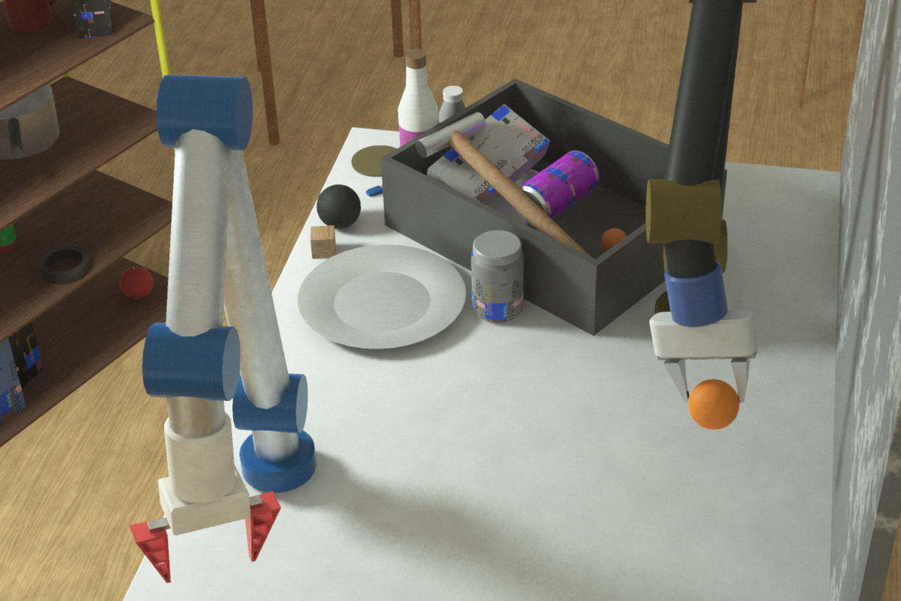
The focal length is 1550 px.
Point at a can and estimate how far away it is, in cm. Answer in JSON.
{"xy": [562, 184], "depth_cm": 220.6}
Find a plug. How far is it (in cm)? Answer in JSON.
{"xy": [374, 191], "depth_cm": 239.7}
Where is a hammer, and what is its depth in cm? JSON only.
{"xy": [491, 173], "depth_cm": 220.5}
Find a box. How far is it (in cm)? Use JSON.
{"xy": [500, 148], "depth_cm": 228.5}
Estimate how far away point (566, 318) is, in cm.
214.3
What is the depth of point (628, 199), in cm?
237.0
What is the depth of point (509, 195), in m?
2.186
